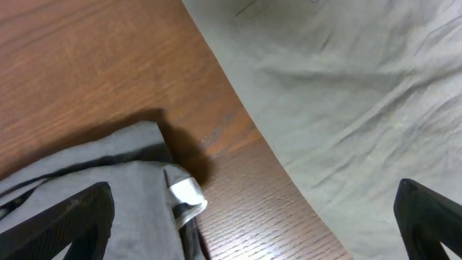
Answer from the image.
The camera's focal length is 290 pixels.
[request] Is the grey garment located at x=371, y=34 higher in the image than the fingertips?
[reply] Yes.
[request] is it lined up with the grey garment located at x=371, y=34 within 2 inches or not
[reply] No
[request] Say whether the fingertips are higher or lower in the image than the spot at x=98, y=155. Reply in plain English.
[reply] In the image, the fingertips appear lower than the spot at x=98, y=155.
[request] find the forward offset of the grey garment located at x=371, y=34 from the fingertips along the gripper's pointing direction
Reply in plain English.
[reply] The forward distance from the fingertips along the gripper's pointing direction to the grey garment located at x=371, y=34 is 0.18 meters.
